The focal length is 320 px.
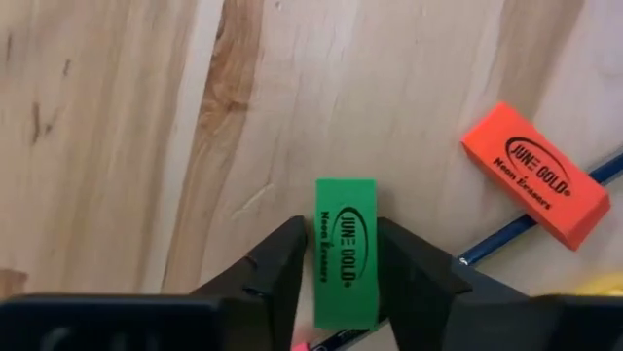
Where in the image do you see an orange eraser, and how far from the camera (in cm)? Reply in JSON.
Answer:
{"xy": [534, 175], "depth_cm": 10.4}

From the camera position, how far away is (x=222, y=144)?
0.111 meters

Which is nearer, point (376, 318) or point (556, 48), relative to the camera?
point (376, 318)

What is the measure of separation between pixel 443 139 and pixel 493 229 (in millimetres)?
40

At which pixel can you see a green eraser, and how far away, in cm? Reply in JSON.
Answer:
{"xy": [345, 251], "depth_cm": 9.6}

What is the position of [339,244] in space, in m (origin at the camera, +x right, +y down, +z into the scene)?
(0.008, 0.020, 0.096)

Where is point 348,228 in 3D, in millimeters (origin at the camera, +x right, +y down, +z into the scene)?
(11, 15, 97)

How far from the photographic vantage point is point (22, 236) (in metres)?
0.109

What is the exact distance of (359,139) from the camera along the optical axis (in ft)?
0.375

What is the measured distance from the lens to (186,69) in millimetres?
108

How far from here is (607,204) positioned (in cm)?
10.3

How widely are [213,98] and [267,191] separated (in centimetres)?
3.7

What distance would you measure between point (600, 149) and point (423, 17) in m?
0.086

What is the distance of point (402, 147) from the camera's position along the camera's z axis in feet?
0.378

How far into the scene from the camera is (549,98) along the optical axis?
0.118 m

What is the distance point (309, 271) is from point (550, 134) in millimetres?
104

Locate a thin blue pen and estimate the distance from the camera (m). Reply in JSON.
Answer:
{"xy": [527, 226], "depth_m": 0.111}

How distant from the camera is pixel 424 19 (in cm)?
11.2
